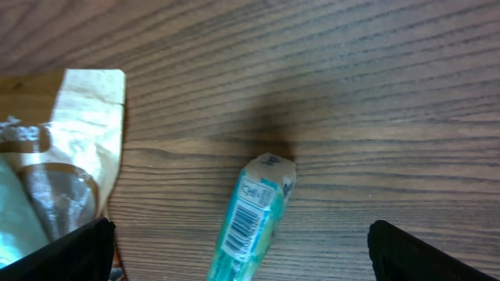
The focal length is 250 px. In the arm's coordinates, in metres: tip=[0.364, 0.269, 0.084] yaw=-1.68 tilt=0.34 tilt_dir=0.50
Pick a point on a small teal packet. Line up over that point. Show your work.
Small teal packet: at (266, 179)
Where the gripper would land: (260, 199)
Error right in the picture: about 0.003 m
Error up in the picture: about 0.010 m
Picture right, in the arm's axes = (cos(yaw), sin(yaw)) = (cos(-1.68), sin(-1.68)) = (-0.109, -0.994)
Picture up, in the arm's axes = (-sin(yaw), cos(yaw)) = (0.994, -0.109)
Move = error right * picture right + error up * picture up = 0.003 * (-0.109, -0.994) + 0.010 * (0.994, -0.109) = (0.010, -0.004) m
New position = tip + move = (0.364, 0.269) + (0.010, -0.004) = (0.374, 0.265) m
Distance to move = sqrt(0.010^2 + (-0.004)^2) = 0.011 m
Lined up already (within 0.02 m)? 0.011 < 0.02, so yes
